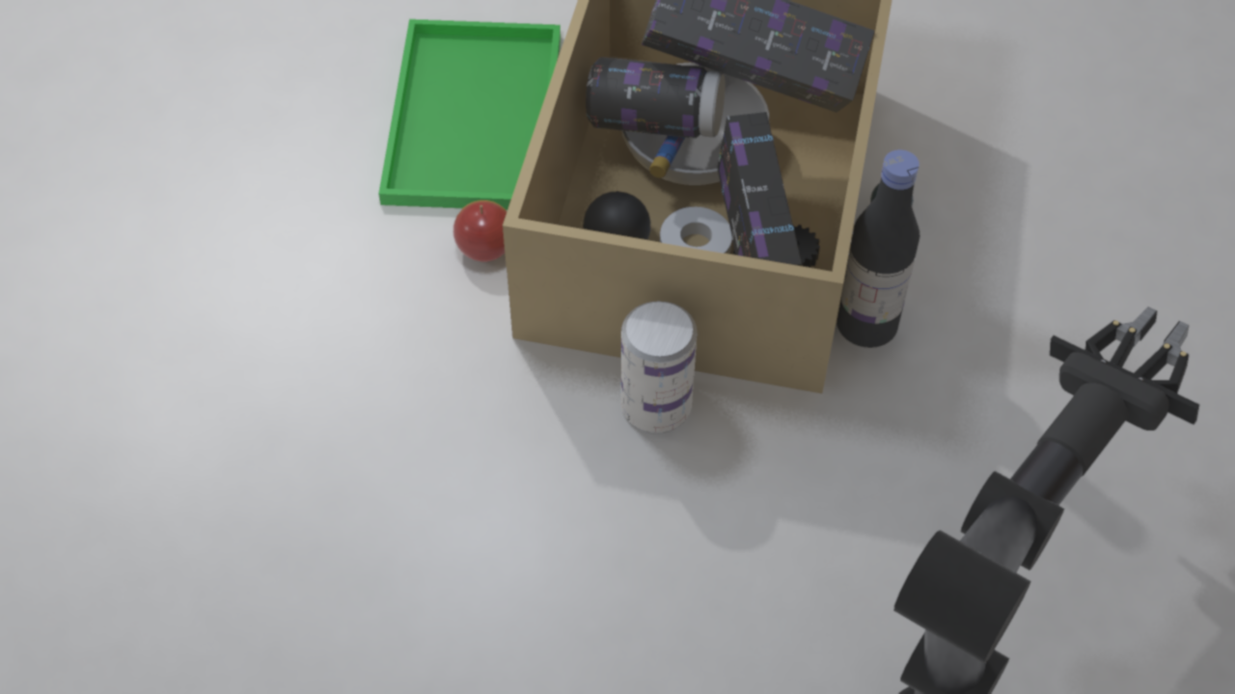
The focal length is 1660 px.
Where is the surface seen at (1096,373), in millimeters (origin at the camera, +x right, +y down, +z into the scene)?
(396, 22, 1369)

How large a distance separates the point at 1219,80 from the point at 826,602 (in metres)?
0.782

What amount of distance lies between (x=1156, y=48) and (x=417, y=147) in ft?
2.672

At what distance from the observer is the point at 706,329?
4.954 feet

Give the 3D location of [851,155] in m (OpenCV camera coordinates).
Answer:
(0.243, -0.199, 1.722)

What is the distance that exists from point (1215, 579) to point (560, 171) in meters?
0.712

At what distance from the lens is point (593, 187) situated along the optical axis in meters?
1.696

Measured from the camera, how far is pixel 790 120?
1.751 m

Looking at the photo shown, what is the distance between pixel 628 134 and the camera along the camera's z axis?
5.566 feet

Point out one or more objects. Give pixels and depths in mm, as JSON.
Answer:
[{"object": "ball", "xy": [618, 216], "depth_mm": 1592}, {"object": "jar", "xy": [655, 97], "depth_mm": 1607}]

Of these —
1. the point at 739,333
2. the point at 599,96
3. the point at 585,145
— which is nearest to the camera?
the point at 739,333

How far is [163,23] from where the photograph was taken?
183.6 cm

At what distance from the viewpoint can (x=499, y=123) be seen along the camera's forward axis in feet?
5.730

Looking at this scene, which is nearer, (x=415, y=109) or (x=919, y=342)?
(x=919, y=342)

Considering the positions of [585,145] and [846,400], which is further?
[585,145]

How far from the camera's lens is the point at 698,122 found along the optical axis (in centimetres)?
161.3

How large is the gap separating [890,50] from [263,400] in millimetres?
780

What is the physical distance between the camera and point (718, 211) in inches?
66.06
